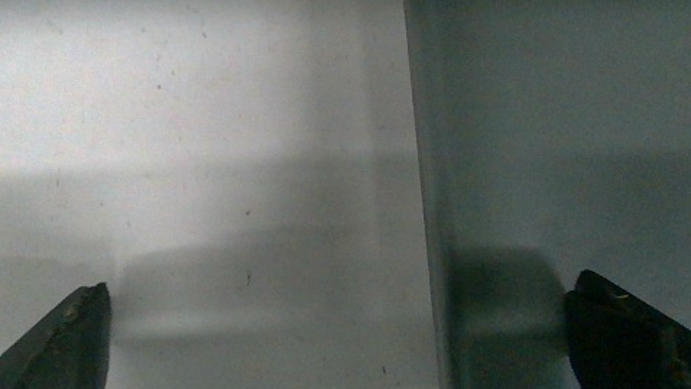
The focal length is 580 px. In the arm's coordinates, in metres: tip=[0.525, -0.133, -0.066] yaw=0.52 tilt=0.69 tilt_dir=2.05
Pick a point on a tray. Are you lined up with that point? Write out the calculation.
Tray: at (573, 103)
Going straight down, the gripper lands at: (331, 301)
Error right in the image ≈ 0.049 m
Error up in the image ≈ 0.035 m
Image right, in the arm's axes = (cos(yaw), sin(yaw)) = (cos(0.52), sin(0.52)) = (0.868, 0.497)
Image up, in the arm's axes = (-sin(yaw), cos(yaw)) = (-0.497, 0.868)
Move = error right × image right + error up × image up = 0.049 × (0.868, 0.497) + 0.035 × (-0.497, 0.868) = (0.025, 0.055) m
Goal = tip + move = (0.525, -0.133) + (0.025, 0.055) = (0.550, -0.078) m
Distance to move = √(0.025² + 0.055²) = 0.060 m
Lined up (within 0.02 m)? 0.060 ≥ 0.02, so no
